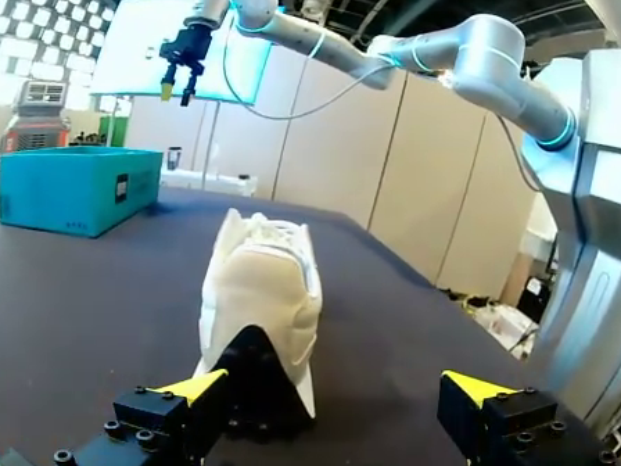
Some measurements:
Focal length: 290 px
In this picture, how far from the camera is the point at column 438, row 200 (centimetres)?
232.3cm from the camera.
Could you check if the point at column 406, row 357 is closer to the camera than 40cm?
yes
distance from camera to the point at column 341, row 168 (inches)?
Close to 89.1in.
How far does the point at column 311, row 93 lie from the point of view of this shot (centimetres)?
Depth: 215.7cm.
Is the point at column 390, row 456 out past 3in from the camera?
yes
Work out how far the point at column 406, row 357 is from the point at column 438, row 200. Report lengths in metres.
I get 2.301m.
